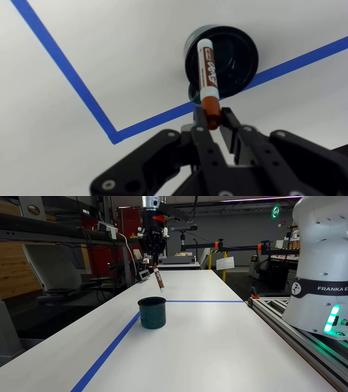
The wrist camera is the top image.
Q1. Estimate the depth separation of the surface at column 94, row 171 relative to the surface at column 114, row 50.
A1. 4.8 inches.

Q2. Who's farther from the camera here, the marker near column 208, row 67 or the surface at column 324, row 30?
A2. The surface at column 324, row 30.

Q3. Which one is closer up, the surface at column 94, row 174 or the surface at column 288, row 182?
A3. The surface at column 288, row 182.

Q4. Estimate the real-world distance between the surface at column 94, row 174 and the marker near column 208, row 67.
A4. 16.2 inches.

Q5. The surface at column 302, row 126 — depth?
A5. 17.6 inches.

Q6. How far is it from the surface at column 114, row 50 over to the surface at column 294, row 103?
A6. 14.9 inches.

